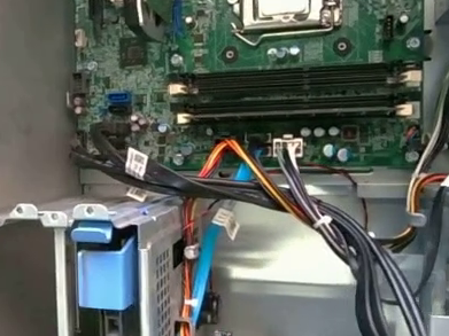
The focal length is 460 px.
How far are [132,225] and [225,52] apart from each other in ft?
0.548

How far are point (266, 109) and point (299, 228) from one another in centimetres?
9.2

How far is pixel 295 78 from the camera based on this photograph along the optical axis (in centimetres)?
31.4

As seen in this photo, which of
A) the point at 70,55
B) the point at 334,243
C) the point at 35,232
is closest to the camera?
the point at 334,243

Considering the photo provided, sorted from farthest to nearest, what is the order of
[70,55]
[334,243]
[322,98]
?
[70,55] > [322,98] > [334,243]

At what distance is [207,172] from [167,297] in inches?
3.23

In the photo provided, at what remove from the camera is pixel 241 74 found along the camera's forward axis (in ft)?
1.047

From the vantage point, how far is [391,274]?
24.3cm

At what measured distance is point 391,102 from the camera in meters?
0.302

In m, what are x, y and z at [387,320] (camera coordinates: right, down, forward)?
(0.081, 0.076, 0.234)

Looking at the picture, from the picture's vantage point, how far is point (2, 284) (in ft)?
0.825

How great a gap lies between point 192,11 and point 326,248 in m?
0.196

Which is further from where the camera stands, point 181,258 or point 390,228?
point 390,228

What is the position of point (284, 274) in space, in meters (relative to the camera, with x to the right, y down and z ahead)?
(0.044, 0.080, 0.343)

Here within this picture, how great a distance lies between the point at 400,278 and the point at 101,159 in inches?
7.36

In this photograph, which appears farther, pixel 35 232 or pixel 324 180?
pixel 324 180

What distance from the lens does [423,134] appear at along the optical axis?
1.015 feet

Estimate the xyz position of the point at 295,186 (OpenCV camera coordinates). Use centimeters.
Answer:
(4.1, 1.1, 27.2)

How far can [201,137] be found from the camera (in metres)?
0.330

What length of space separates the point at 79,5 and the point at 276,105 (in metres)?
0.169

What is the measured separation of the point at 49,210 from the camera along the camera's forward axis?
0.207 meters

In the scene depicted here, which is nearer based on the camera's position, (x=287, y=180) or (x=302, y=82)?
(x=287, y=180)

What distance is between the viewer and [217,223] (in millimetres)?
298
